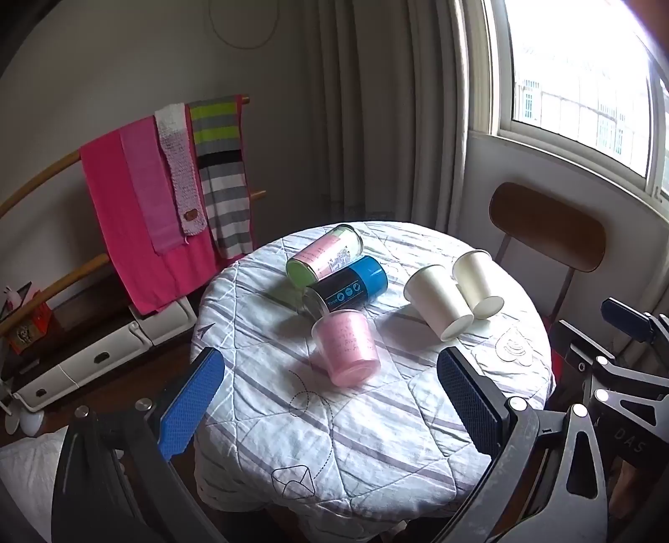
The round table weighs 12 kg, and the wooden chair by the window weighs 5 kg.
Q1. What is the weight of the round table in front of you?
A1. 12 kg

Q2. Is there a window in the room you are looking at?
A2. Yes, there is a window at the upper right.

Q3. What's the distance from my viewpoint to the quilted striped cloth at column 335, row 439?
A3. roughly 219 millimetres

Q4. Need depth of the blue-and-black cup at column 347, row 290 from the camera.
A4. roughly 328 millimetres

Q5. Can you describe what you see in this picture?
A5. Several cups lie on a round table covered with a quilted white cloth, with black gripper arms in the foreground, towels hanging on a wooden rack to the left, and a chair by a window to the right.

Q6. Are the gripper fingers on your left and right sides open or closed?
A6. They are open.

